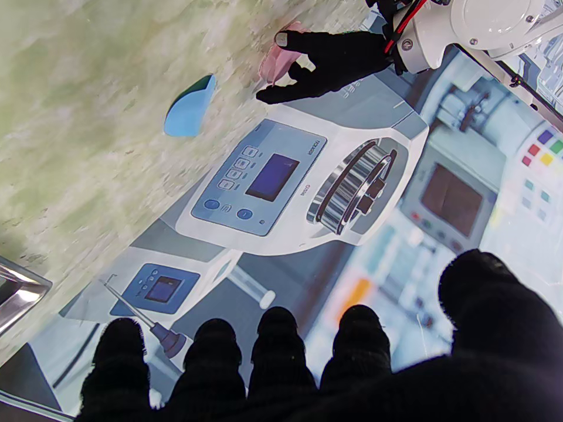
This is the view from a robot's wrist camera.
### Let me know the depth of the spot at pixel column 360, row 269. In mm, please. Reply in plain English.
Approximately 698 millimetres.

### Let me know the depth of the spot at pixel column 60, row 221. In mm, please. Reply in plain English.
Approximately 277 millimetres.

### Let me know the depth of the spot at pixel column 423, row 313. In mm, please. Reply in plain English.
Approximately 706 millimetres.

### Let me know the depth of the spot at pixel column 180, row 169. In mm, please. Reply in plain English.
Approximately 464 millimetres.

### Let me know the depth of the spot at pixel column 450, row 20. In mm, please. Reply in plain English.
Approximately 322 millimetres.

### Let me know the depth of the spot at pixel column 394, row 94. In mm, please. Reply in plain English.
Approximately 976 millimetres.

